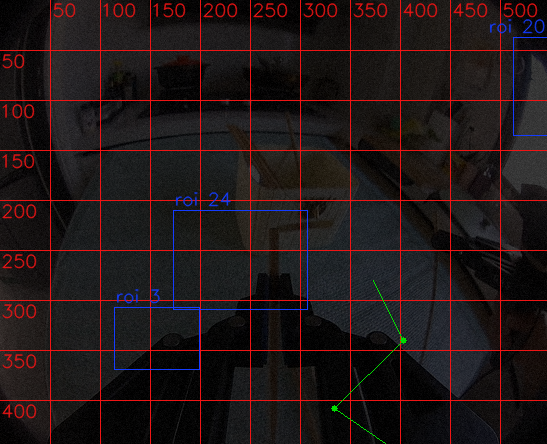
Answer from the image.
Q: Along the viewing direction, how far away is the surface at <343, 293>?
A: 29.6 cm.
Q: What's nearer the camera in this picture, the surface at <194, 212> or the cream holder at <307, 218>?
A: The cream holder at <307, 218>.
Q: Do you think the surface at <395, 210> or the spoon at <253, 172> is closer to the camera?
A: The spoon at <253, 172>.
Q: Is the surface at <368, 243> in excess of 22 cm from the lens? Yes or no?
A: Yes.
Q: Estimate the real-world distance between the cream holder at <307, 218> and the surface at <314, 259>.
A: 8.7 cm.
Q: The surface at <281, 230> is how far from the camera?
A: 29.2 cm.
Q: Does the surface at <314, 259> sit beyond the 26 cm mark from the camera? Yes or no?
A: Yes.
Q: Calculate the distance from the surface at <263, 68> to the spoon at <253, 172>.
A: 71.3 cm.
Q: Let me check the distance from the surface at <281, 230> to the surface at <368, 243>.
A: 20.3 cm.
